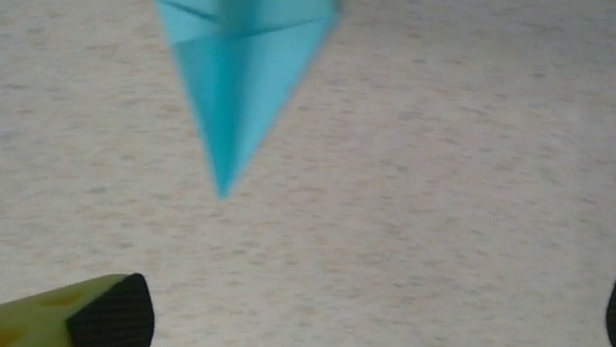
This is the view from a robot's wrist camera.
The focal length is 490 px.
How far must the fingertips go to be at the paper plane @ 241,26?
Approximately 24.3cm.
